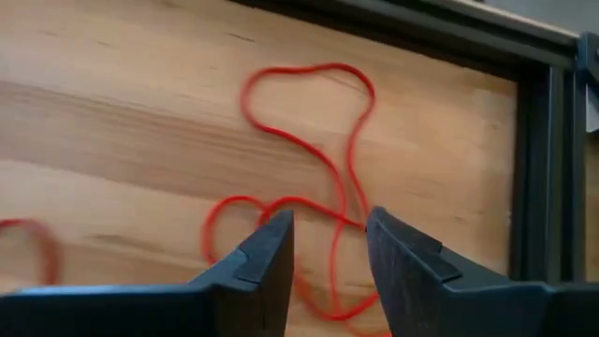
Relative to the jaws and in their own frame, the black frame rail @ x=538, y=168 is 102 mm to the right, 4 mm up and 40 mm forward.
